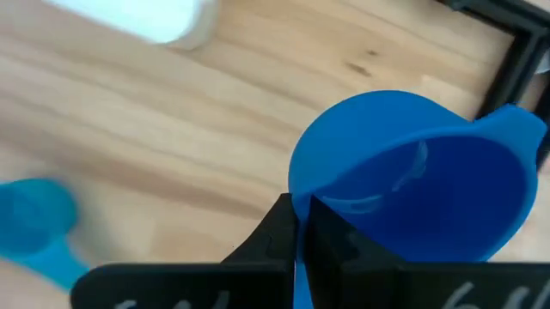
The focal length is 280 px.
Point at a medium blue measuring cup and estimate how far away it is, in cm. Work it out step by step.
Position in the image: (37, 202)
Edge pixels: (44, 178), (44, 275)
Span in the image = 275 − 178 = 97 px
True span ≈ 9.2 cm
Distance = focal length × true span ÷ span in the image = 280 × 9.2 ÷ 97 = 26.6 cm
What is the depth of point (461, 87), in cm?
29.5
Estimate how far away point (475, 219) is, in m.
0.125
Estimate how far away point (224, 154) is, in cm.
29.0
